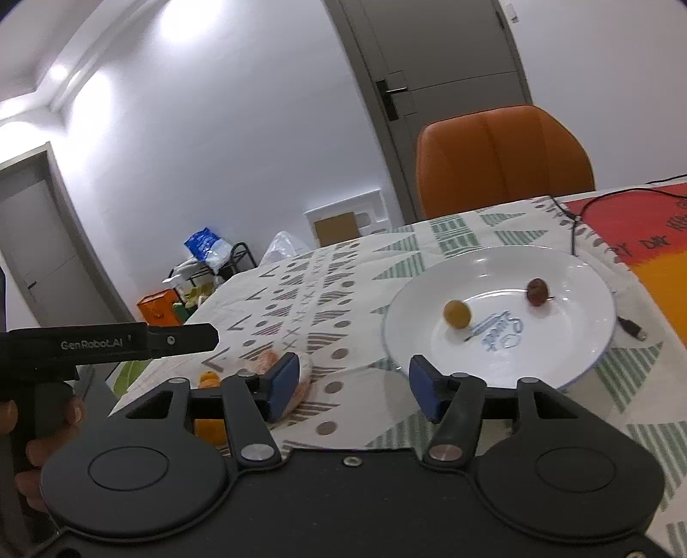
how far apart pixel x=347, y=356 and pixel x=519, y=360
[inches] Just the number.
6.6
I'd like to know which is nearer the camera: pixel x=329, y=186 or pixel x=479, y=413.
pixel x=479, y=413
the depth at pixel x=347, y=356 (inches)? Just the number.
12.6
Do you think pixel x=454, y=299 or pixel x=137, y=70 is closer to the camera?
pixel x=454, y=299
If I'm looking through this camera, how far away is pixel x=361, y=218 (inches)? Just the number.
70.3
